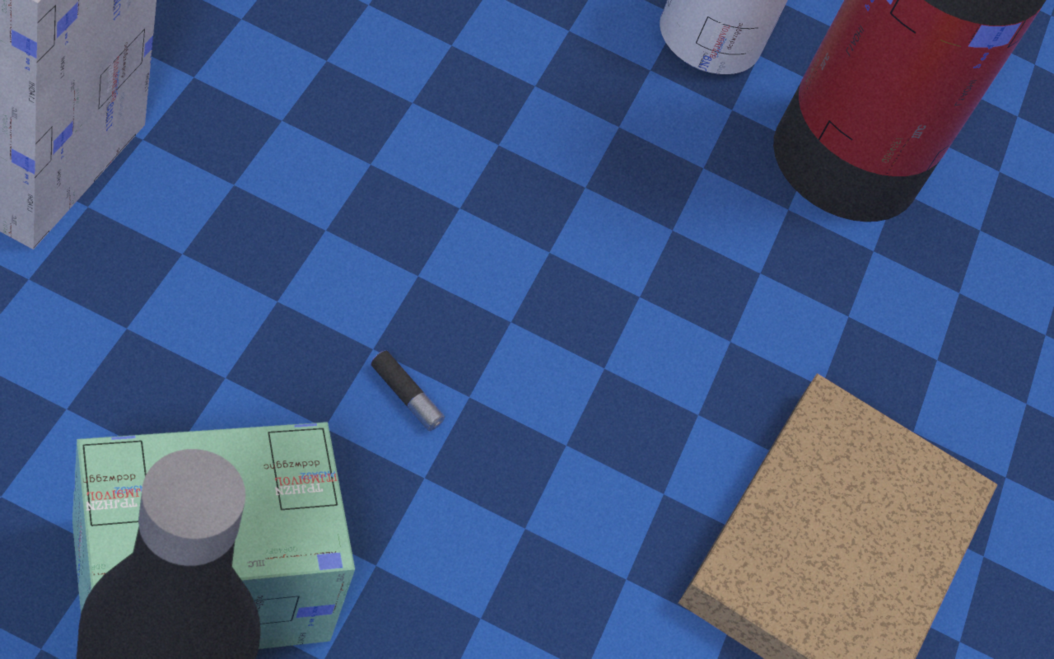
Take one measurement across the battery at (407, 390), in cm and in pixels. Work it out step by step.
Actual span ≈ 4.6 cm
Edge pixels: (376, 355), (439, 426)
Span in pixels = √((439 − 376)² + (426 − 355)²) = 95 px
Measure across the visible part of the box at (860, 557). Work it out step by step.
Actual span ≈ 10.3 cm
Edge pixels: (746, 489), (939, 604)
Span in pixels = √((939 − 746)² + (604 − 489)²) = 225 px
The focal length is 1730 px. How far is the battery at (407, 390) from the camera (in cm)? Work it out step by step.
Depth = focal length × actual span ÷ span in pixels = 1730 × 4.6 ÷ 95 = 83.8 cm
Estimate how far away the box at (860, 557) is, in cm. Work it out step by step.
Depth = focal length × actual span ÷ span in pixels = 1730 × 10.3 ÷ 225 = 79.2 cm
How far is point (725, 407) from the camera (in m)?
0.863
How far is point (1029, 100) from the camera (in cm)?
105.2
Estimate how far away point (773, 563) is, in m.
0.791
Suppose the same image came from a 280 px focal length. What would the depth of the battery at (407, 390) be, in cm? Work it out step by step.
Depth = focal length × actual span ÷ span in pixels = 280 × 4.6 ÷ 95 = 13.6 cm
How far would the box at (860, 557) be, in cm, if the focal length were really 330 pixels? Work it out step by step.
Depth = focal length × actual span ÷ span in pixels = 330 × 10.3 ÷ 225 = 15.1 cm
